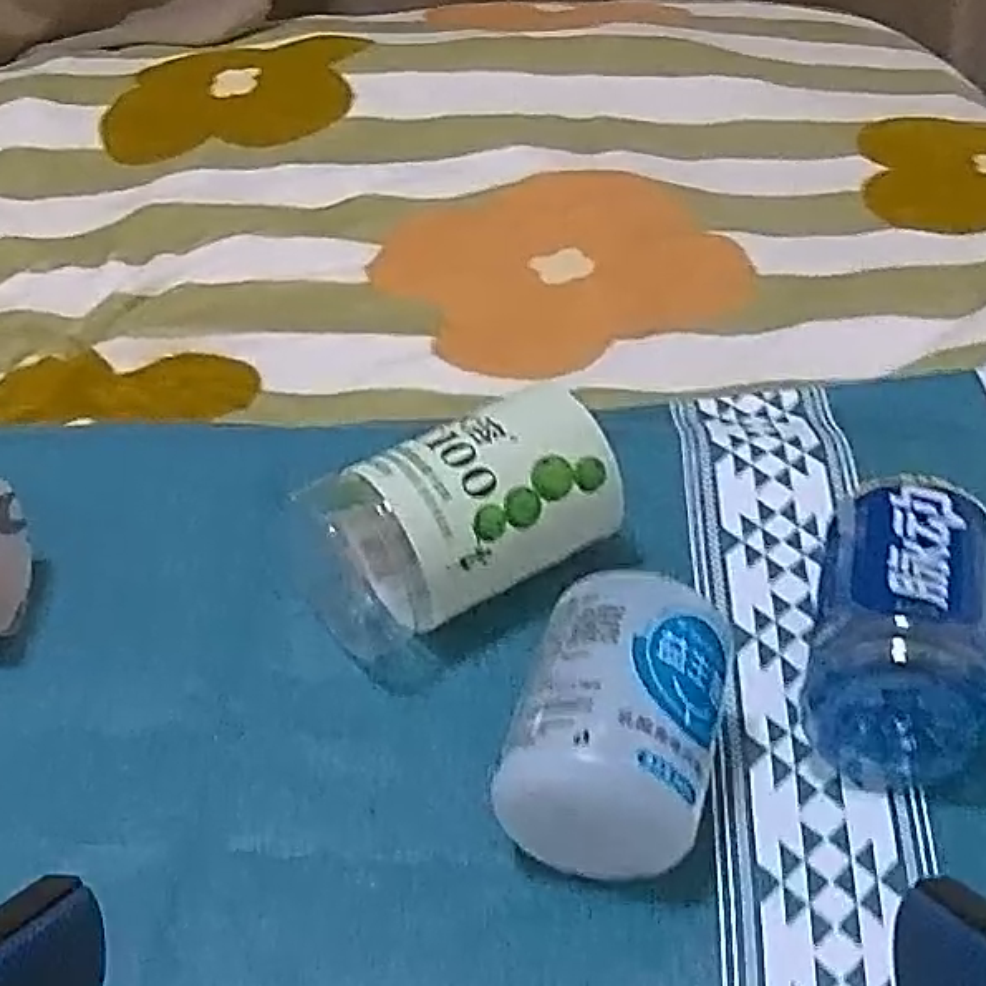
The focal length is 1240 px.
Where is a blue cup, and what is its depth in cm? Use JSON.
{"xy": [912, 633], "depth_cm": 35.1}
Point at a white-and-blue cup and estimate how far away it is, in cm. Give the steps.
Position in the image: (617, 721)
Edge pixels: (572, 878), (672, 579)
Size in pixels = √((672 - 572)² + (878 - 579)²) = 315 px
True size ≈ 9.3 cm
Depth = focal length · true size / size in pixels = 1240 · 9.3 / 315 = 36.6 cm
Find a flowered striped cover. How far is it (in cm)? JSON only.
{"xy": [307, 224], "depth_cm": 98.8}
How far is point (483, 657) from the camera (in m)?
0.433
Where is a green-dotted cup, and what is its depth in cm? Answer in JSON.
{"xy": [476, 526], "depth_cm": 40.7}
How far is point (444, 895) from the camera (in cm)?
36.8
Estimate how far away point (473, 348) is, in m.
0.866
